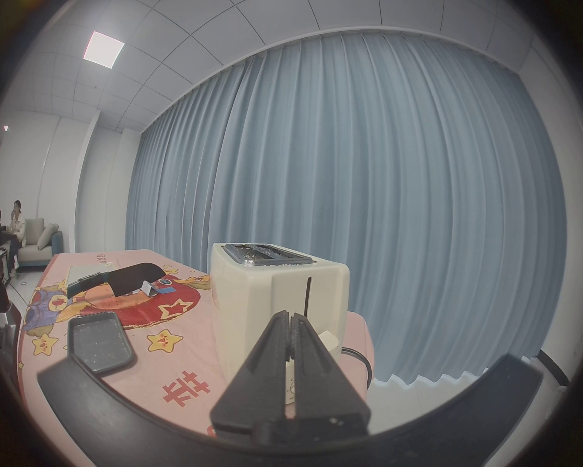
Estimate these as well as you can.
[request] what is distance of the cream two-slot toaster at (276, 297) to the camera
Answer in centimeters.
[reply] 11.4 cm
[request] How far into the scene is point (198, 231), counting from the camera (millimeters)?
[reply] 1277 mm
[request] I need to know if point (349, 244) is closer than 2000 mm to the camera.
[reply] Yes
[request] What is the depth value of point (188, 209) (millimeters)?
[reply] 1362 mm
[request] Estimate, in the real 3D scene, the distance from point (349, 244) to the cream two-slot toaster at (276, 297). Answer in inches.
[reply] 30.4 in
